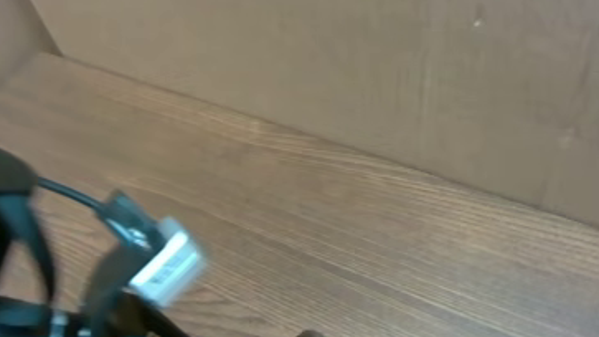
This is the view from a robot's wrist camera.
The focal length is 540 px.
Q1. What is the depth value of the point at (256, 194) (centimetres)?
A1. 69.0 cm.

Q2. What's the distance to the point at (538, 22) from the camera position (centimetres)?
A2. 45.8 cm.

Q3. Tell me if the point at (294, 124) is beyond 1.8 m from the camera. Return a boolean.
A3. False

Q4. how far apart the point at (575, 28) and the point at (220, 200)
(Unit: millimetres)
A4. 440 mm.

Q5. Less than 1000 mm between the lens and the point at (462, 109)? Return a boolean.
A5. True

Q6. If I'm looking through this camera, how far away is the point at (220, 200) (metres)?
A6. 0.694 m.

